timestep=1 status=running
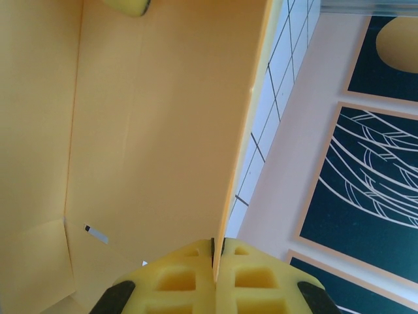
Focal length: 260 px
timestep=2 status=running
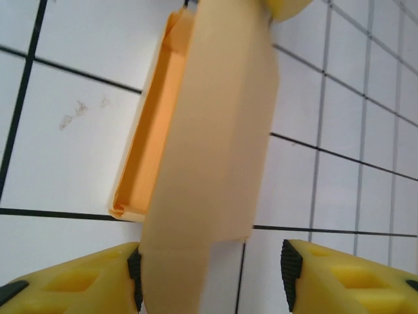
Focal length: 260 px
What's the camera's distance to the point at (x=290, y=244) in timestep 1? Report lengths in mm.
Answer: It's about 527 mm away.
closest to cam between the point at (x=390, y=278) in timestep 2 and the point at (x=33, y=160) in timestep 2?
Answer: Should be the point at (x=390, y=278) in timestep 2.
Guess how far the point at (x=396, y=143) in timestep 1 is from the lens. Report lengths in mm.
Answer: 524 mm from the camera.
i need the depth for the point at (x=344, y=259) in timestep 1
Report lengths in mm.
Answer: The camera is 490 mm from the point at (x=344, y=259) in timestep 1.
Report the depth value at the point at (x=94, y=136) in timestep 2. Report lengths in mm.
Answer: Roughly 187 mm.
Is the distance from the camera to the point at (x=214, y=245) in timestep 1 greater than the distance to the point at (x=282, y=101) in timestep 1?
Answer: no
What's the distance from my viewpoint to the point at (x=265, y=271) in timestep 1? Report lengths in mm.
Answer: Approximately 69 mm.
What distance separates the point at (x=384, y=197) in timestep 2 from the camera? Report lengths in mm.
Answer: Close to 404 mm.
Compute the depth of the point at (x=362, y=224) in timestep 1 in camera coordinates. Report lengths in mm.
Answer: Its depth is about 499 mm.
